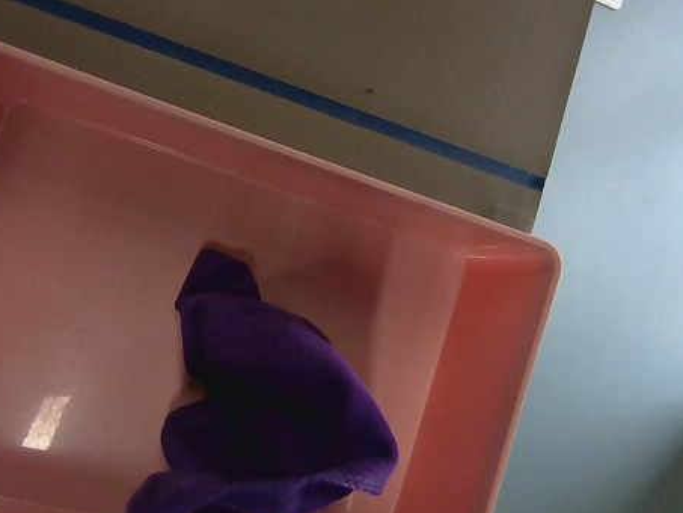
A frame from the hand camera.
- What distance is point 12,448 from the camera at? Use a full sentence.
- The camera is separated from point 12,448 by 41.0 cm.
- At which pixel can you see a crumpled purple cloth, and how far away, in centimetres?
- 273,430, 43.4 cm
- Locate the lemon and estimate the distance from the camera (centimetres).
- I can't tell, because I don't see any lemon.
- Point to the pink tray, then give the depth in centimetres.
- 502,331, 41.6 cm
